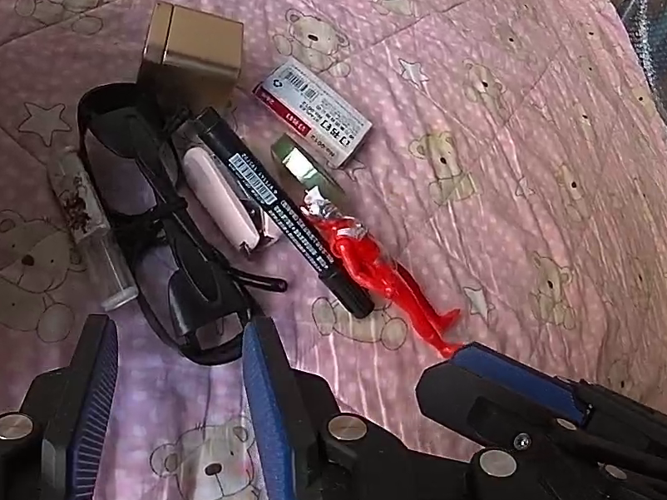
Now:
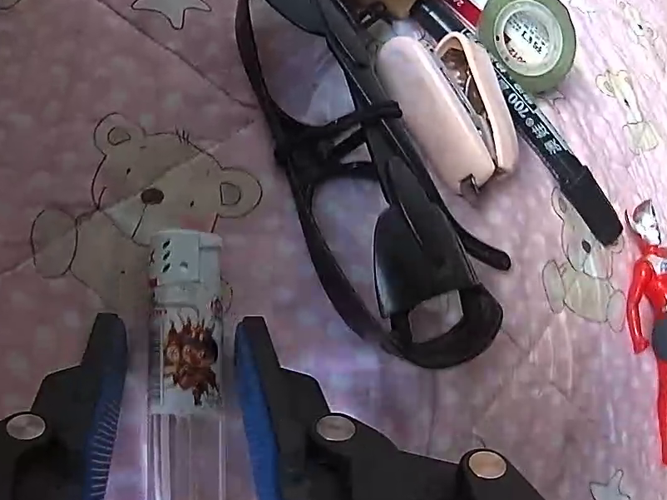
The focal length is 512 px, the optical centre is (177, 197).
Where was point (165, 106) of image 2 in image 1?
[38, 200]
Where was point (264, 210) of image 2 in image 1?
[94, 268]
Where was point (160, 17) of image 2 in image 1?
[36, 137]
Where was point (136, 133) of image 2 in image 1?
[19, 221]
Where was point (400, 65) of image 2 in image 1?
[195, 169]
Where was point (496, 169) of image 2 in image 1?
[263, 238]
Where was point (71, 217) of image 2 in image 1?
out of view
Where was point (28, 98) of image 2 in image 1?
out of view
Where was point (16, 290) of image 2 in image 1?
out of view
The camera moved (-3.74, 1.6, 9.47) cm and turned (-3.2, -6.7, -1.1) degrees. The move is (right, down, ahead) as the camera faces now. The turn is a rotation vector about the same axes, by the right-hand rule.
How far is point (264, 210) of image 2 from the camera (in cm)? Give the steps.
Same point in image 1: (94, 268)
Lens distortion: small
Without the rotation = (94, 268) rotated by (3.2, 6.7, 1.1) degrees = (154, 237)
Disparity in x = 154 - 264 = -110 px
Pixels from centre = 154 - 177 = -23 px
Depth = (focal length · move right - pixels from centre · move ahead) / disparity = (512 · (-3.74) - (-23) · 9.47) / (-110) = (-1914.88 - (-217.81)) / (-110) = -1697.07 / (-110) = 15.4 cm
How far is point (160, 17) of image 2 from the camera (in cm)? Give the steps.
Same point in image 1: (36, 137)
Lens distortion: too large to triangulate
Depth by eye ≈ 17.4 cm
